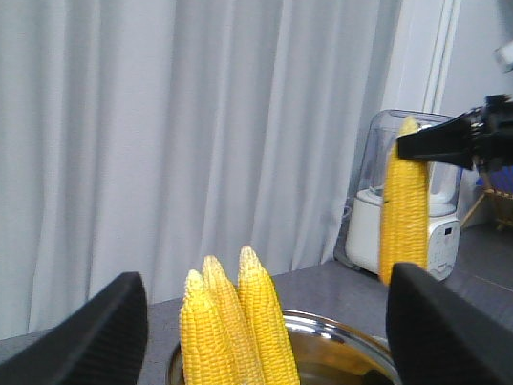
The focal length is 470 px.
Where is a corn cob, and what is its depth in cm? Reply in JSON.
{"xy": [403, 241], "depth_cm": 45.7}
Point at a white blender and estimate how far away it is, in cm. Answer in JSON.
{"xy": [363, 234], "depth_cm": 103.0}
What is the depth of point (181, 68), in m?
0.750
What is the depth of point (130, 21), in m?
0.675
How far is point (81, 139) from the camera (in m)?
0.683
